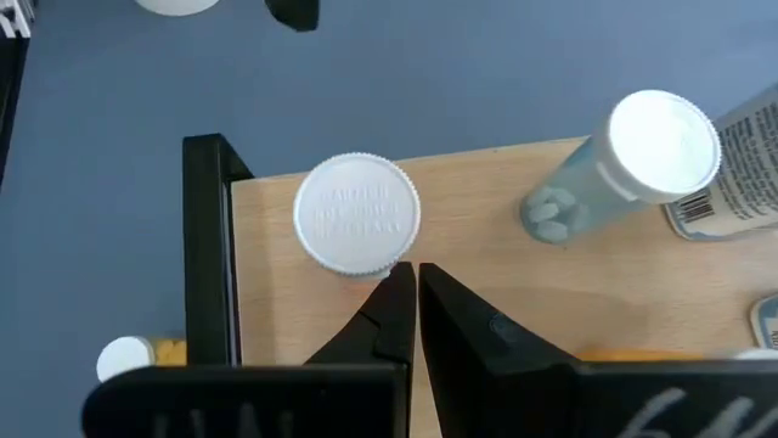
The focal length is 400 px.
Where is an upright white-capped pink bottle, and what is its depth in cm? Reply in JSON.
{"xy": [359, 213], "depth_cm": 8.5}
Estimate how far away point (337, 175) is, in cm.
8.7
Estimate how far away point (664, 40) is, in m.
0.35
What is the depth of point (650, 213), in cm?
15.1
